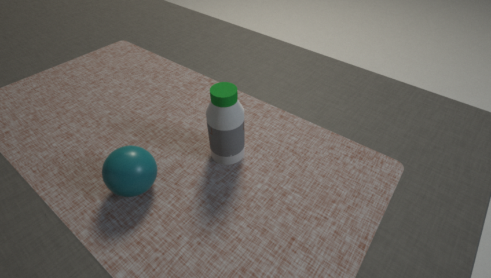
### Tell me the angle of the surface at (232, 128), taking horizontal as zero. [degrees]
89

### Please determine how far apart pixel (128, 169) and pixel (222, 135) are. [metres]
0.11

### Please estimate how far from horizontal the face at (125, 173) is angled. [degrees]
47

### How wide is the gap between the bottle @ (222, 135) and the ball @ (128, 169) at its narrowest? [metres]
0.07

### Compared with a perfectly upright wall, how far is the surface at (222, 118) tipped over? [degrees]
26

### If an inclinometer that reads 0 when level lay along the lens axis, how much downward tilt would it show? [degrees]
44

